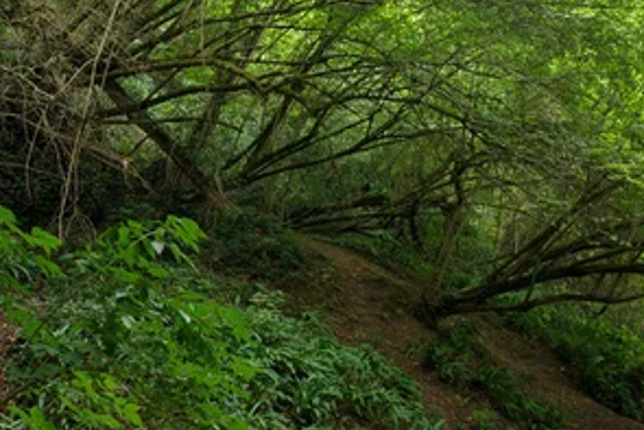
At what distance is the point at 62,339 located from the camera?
3.38 m

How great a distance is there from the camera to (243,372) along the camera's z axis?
10.4 feet

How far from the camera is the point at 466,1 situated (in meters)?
9.21

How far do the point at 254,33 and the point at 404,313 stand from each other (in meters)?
6.19

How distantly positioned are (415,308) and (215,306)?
11.9 metres

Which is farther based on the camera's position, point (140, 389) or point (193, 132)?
point (193, 132)

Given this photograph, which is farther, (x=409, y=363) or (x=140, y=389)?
(x=409, y=363)

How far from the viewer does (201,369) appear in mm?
3421

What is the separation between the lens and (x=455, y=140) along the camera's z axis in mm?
11640

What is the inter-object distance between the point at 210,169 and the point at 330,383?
4.40 meters

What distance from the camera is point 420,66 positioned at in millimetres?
10046

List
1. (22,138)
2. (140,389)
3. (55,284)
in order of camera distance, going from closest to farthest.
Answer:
(140,389)
(55,284)
(22,138)

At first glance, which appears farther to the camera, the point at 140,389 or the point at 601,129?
the point at 601,129

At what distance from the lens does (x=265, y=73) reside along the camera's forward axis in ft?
35.3

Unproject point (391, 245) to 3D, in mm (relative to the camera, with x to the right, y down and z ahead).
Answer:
(1490, 647, 17416)

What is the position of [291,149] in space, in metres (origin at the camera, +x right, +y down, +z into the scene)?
(-0.46, -1.02, 13.15)

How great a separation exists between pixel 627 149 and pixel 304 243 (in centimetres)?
633

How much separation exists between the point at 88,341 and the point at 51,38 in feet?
18.9

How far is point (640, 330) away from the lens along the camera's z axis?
66.7 ft

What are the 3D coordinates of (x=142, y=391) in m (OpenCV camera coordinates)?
(-0.72, 0.72, 3.44)

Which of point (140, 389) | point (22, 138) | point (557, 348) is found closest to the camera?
point (140, 389)

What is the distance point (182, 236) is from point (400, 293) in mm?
12152

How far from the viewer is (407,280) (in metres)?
16.6
